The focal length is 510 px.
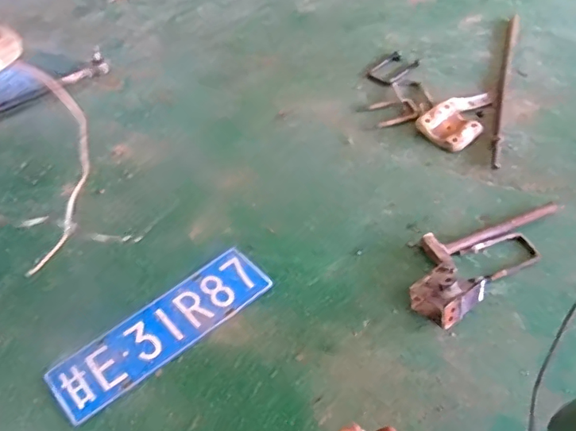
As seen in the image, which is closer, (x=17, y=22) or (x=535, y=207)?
(x=535, y=207)

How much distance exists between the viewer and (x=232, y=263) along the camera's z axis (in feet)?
3.417

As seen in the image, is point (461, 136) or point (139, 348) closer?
point (139, 348)

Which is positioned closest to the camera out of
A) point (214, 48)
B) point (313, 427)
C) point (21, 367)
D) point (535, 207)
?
point (313, 427)

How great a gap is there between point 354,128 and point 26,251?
0.826 metres

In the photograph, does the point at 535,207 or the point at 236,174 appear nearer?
the point at 535,207

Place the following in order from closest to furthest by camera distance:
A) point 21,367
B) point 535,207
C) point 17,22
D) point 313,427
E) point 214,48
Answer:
point 313,427 → point 21,367 → point 535,207 → point 214,48 → point 17,22

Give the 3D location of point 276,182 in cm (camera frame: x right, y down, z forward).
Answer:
(-2.5, -7.0, 118.1)

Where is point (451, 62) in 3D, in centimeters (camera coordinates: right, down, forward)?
(47.5, -43.3, 151.5)

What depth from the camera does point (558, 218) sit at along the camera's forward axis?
1.042 metres

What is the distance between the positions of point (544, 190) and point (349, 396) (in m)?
0.650

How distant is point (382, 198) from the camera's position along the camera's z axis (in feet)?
3.731

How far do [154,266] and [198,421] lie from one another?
0.362 metres

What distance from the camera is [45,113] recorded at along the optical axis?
143.5 centimetres

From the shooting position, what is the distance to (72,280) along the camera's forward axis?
3.400 ft

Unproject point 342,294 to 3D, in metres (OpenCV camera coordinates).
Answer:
(0.108, 0.157, 0.975)

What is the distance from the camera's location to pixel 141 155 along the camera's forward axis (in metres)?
1.309

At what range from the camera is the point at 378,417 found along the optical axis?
0.826m

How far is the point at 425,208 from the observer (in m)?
1.113

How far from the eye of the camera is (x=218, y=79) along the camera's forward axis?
4.912 feet

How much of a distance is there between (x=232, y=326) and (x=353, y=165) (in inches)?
18.89

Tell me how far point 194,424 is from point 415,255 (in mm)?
542

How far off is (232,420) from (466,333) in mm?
439
